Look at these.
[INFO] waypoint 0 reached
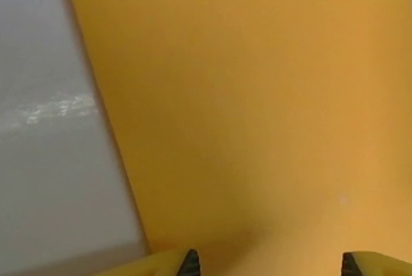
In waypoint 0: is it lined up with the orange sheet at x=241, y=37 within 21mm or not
No.

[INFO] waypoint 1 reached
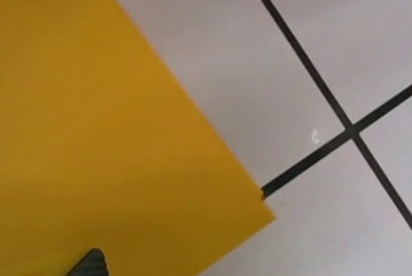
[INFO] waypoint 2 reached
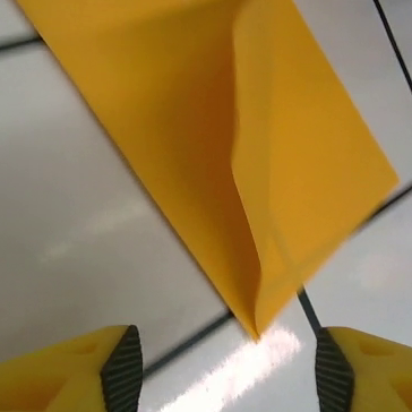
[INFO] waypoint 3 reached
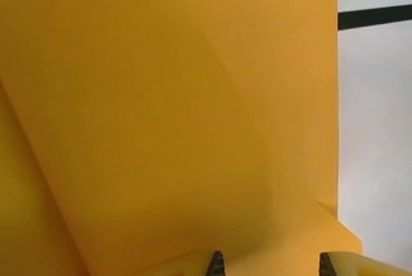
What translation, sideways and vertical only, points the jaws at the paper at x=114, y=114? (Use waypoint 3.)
Left 23mm; up 36mm.

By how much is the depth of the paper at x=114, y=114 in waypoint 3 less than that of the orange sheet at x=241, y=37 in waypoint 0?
33mm.

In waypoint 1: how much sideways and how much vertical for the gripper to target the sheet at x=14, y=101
Left 79mm; up 1mm.

